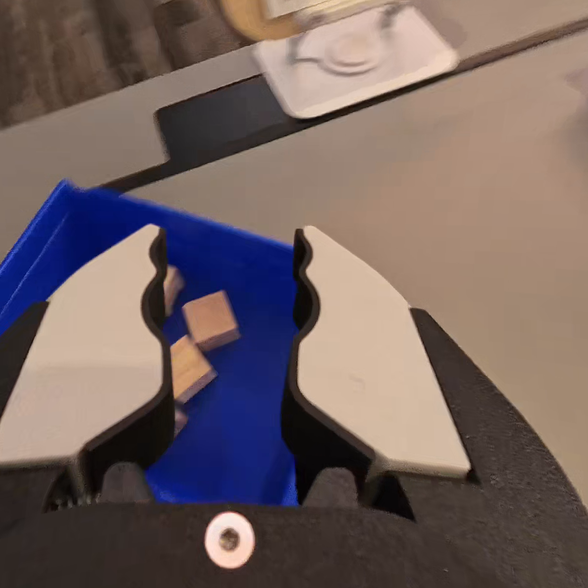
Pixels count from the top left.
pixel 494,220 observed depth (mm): 445
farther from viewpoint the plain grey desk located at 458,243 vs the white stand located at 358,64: white stand
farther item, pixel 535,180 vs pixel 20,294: pixel 535,180
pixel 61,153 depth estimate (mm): 482
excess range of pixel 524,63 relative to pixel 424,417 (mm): 446
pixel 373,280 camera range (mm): 107
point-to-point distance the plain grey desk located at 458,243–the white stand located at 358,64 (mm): 269
